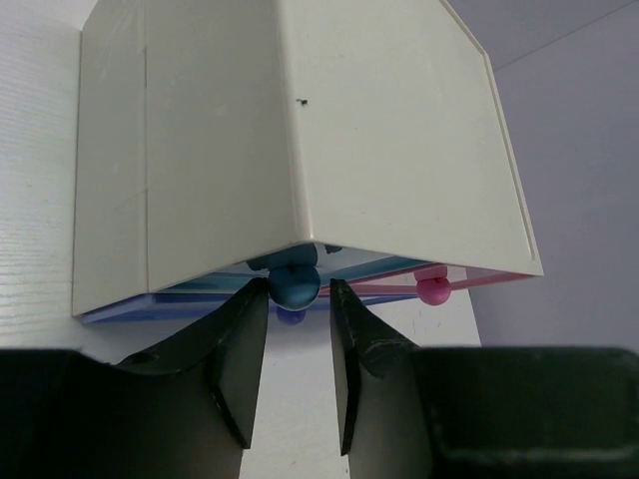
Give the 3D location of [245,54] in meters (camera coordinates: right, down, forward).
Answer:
(-0.021, -0.058, 0.120)

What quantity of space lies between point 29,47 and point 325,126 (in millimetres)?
196

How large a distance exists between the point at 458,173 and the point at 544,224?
18.38 inches

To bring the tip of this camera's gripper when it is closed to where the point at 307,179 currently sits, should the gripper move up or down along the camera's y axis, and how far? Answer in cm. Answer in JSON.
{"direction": "up", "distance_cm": 3.3}

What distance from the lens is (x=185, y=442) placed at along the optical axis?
6.3 centimetres

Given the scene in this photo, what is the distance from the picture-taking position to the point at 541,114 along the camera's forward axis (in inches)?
22.78

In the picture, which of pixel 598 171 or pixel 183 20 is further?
pixel 598 171

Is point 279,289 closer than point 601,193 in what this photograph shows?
Yes

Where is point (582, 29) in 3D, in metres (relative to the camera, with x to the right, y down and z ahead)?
(0.383, -0.303, 0.550)

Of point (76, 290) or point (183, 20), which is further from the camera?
point (76, 290)

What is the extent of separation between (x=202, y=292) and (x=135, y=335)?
0.081 m

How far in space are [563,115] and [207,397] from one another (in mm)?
657

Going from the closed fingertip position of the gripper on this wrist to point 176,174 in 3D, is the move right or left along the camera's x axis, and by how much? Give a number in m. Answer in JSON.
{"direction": "left", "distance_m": 0.043}

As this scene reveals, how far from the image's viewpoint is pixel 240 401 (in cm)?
9.7

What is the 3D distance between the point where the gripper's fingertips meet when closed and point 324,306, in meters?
0.176

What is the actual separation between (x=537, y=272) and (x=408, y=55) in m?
0.161

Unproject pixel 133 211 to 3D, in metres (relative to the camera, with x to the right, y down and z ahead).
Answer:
(-0.073, -0.013, 0.160)

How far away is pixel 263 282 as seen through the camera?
0.455 feet

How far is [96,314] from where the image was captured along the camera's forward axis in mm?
181

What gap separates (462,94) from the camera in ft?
0.738

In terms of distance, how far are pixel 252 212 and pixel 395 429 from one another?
75mm

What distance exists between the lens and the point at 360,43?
0.143 meters

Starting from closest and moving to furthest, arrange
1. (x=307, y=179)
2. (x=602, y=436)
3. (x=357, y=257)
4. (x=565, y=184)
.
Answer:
1. (x=602, y=436)
2. (x=307, y=179)
3. (x=357, y=257)
4. (x=565, y=184)

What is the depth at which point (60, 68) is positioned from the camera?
0.717ft

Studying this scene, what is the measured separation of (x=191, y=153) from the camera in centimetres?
13.4

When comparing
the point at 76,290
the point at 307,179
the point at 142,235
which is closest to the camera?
the point at 307,179

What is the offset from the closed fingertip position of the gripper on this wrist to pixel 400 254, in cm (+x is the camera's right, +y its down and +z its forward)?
(3.5, -1.3, -2.0)
